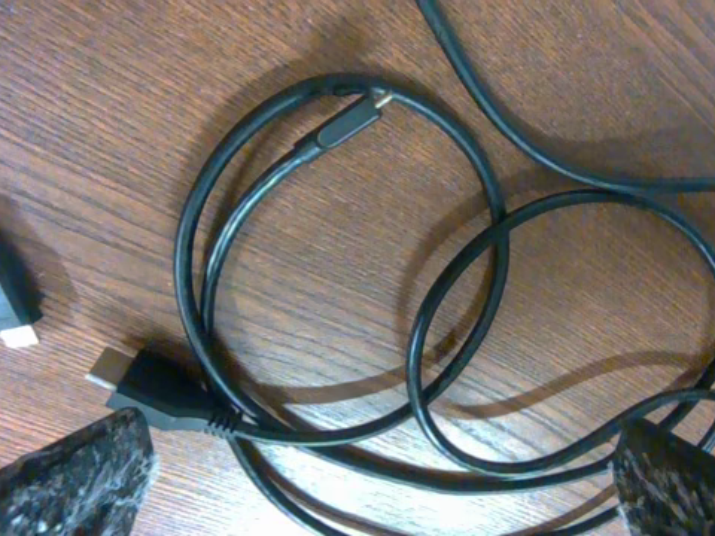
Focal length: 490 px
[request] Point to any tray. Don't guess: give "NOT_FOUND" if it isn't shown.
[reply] NOT_FOUND
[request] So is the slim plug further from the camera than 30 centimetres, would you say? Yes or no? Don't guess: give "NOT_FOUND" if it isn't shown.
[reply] no
